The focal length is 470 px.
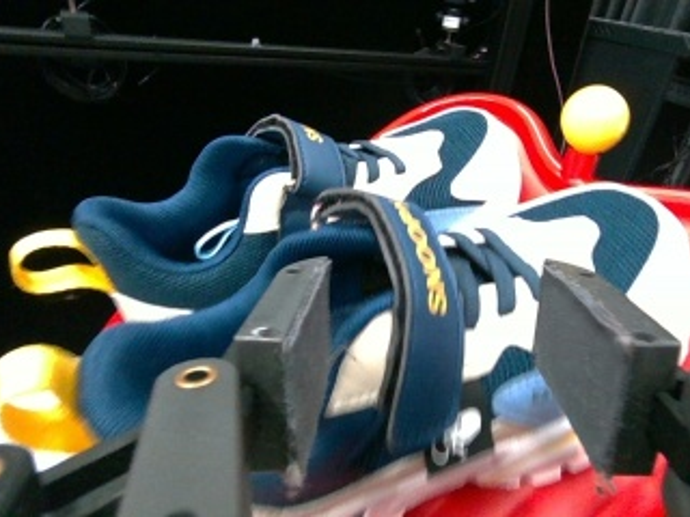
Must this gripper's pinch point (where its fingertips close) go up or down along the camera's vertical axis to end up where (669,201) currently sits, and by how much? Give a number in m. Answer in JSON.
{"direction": "up", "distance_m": 0.035}

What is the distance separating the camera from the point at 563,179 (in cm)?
24.0

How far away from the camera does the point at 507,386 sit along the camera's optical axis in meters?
0.148

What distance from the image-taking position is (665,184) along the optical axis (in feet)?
5.041

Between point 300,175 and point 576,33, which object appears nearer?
point 300,175

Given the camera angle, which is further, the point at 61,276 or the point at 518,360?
the point at 61,276

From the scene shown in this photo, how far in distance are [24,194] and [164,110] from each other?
34.6cm

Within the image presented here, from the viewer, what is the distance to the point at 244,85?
1.132 m

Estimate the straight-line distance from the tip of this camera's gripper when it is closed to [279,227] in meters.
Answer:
0.092

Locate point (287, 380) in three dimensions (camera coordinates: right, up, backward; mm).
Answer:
(-9, -19, -74)

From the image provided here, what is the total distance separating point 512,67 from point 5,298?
4.629ft

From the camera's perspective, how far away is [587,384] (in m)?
0.079

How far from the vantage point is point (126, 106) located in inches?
41.61

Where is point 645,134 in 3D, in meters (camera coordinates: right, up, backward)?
(0.771, 0.319, -1.131)

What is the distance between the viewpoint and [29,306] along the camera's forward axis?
3.906ft

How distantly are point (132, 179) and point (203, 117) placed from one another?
22.3 centimetres

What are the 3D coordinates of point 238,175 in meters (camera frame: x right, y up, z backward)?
(-0.050, 0.040, -0.230)

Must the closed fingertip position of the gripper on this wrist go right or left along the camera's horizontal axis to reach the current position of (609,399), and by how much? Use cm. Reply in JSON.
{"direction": "right", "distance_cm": 2.4}

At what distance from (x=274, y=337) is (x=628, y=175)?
1371 mm

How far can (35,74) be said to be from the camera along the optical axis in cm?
96.4

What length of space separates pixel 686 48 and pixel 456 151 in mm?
1167

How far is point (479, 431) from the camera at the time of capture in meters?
0.149

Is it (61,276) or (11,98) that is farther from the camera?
(11,98)

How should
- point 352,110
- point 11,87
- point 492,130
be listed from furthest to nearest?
1. point 352,110
2. point 11,87
3. point 492,130

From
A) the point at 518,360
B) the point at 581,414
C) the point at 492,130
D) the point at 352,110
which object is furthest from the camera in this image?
the point at 352,110

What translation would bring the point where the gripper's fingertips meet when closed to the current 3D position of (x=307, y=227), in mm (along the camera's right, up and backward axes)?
(-34, 21, -78)

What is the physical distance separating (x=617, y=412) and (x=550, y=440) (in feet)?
0.314
